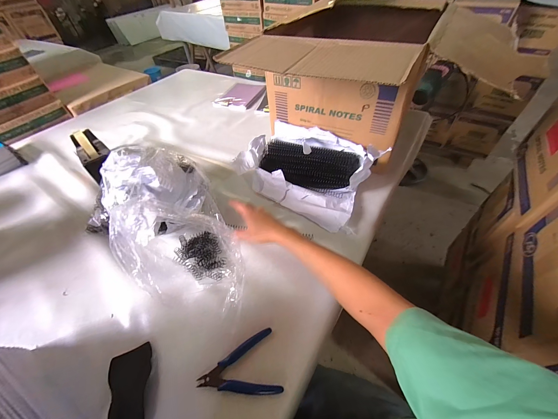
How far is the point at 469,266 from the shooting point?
841 millimetres

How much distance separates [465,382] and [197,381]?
332 millimetres

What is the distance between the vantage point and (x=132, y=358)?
1.195 ft

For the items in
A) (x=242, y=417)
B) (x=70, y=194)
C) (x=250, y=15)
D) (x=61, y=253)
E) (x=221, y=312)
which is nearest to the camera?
(x=242, y=417)

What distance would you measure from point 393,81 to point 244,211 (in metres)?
0.315

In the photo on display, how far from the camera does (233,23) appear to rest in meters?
1.736

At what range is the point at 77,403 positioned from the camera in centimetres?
33.3

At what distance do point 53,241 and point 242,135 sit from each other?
1.923ft

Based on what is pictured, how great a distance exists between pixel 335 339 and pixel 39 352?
0.981m

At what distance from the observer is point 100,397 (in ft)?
1.102

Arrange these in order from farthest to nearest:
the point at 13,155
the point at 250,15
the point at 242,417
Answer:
the point at 250,15
the point at 13,155
the point at 242,417

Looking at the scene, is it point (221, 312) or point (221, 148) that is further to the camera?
point (221, 148)

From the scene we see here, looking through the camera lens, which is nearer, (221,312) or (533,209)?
(221,312)

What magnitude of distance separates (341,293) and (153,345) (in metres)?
0.312

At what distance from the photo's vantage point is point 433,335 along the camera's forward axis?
23.2cm

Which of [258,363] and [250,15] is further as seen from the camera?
[250,15]

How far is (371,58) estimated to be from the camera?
39.1 centimetres

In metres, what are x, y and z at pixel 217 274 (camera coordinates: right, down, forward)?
(-0.121, 0.127, 0.460)

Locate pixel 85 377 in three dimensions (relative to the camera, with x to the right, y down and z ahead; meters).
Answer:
(-0.289, 0.251, 0.351)

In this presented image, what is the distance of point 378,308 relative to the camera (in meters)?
0.310

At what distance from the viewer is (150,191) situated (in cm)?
43.3

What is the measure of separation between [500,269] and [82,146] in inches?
45.04

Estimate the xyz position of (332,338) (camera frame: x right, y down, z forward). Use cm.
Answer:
(24.0, 57.8, 105.0)
